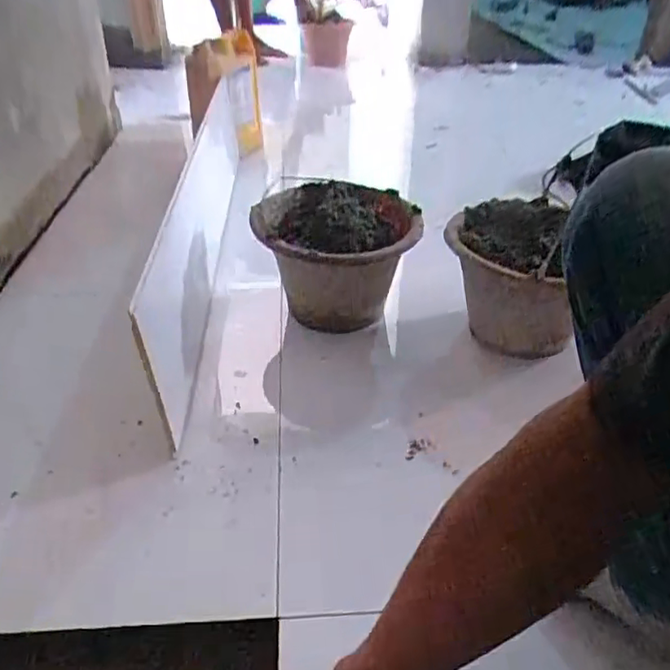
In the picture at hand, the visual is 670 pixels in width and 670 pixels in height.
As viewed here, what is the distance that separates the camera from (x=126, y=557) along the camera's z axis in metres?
0.654

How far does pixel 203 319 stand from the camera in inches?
42.54

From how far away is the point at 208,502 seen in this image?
0.704 metres

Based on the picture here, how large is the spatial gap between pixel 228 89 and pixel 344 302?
1010 millimetres

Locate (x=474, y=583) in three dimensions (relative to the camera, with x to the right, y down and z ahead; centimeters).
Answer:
(8.3, 14.8, 36.5)

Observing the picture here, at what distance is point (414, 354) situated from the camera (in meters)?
1.061

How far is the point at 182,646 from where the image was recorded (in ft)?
1.883

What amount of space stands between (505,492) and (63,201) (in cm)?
177.9

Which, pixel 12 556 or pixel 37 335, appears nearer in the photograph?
pixel 12 556

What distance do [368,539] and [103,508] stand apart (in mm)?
308

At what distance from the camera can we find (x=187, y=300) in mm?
1036

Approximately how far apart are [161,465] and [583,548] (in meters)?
0.523

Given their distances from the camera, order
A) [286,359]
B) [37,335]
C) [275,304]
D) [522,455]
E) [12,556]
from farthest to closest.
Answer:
[37,335], [275,304], [286,359], [12,556], [522,455]

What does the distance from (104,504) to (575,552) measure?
53.2cm

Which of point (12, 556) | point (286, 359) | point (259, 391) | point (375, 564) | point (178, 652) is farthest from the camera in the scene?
point (259, 391)

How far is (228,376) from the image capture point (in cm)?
119.9

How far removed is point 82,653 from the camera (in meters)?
0.569

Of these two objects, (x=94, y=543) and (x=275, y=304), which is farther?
(x=275, y=304)

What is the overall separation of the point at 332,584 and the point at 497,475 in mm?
408

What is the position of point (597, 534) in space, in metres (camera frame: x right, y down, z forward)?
(0.157, 0.119, 0.367)

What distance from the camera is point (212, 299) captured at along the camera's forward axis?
1.058 meters

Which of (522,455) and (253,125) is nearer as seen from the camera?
(522,455)

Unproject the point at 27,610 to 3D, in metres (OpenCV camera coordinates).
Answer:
(-0.299, 0.268, 0.597)
